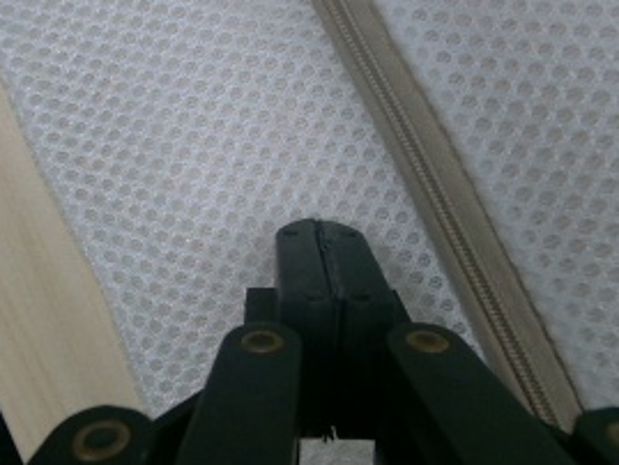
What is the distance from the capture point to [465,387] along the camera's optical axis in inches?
2.04

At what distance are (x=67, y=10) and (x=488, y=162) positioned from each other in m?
0.106

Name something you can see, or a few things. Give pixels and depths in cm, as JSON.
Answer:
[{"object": "zipper", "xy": [440, 187], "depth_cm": 10.3}]

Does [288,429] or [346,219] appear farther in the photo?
[346,219]

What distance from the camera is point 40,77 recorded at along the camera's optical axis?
118 mm

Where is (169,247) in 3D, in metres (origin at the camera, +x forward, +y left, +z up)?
(0.115, 0.033, -0.003)

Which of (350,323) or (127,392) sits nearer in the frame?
(350,323)

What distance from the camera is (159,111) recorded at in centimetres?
11.1

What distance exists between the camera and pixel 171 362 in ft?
0.367

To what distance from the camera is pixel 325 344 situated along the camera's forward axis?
66mm

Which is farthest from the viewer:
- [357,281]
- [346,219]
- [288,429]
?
[346,219]

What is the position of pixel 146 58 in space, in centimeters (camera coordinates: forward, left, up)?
(11.6, 3.9, 4.1)

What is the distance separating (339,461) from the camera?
10.3 centimetres

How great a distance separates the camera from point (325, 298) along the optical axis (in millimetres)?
67

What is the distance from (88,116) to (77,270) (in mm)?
37

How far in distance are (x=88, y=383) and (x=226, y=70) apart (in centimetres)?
8.1

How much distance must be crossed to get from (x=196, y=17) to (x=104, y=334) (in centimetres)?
7.9

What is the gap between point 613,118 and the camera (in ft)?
0.351
